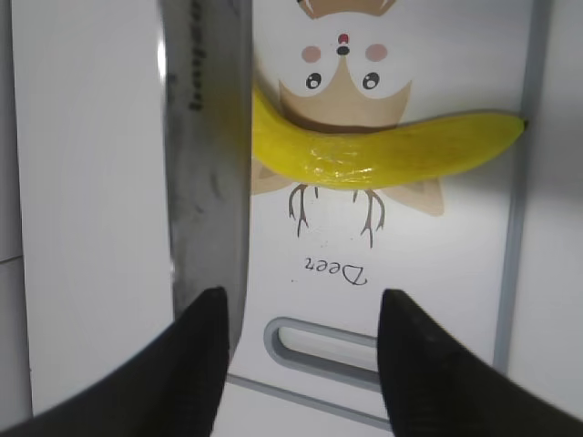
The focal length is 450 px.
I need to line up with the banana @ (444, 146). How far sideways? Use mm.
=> right: 78mm
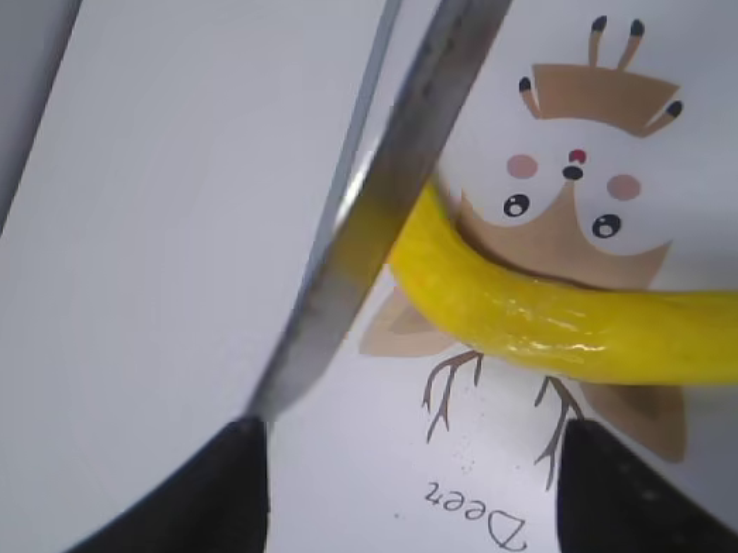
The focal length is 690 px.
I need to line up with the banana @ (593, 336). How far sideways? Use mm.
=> right: 67mm
